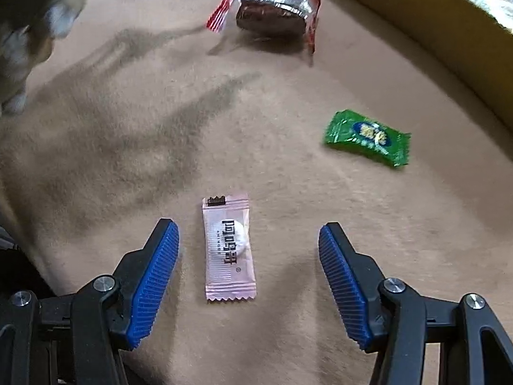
If the robot picked up the green packet, it would carry it to the pink sachet by moving it to the left in the frame.
Vertical direction in the photo, the pink sachet to the green packet: up.
